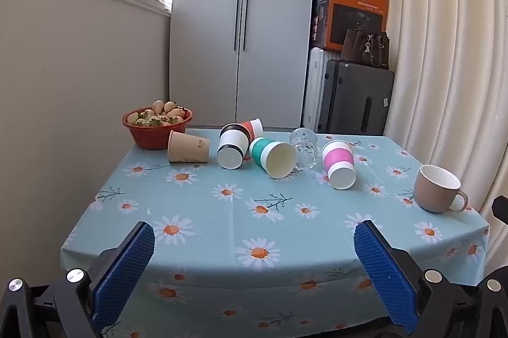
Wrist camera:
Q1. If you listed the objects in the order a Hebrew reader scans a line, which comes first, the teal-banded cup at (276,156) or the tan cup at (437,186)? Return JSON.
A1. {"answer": "the tan cup"}

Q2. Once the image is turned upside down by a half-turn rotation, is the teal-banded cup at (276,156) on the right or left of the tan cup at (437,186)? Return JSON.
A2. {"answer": "right"}

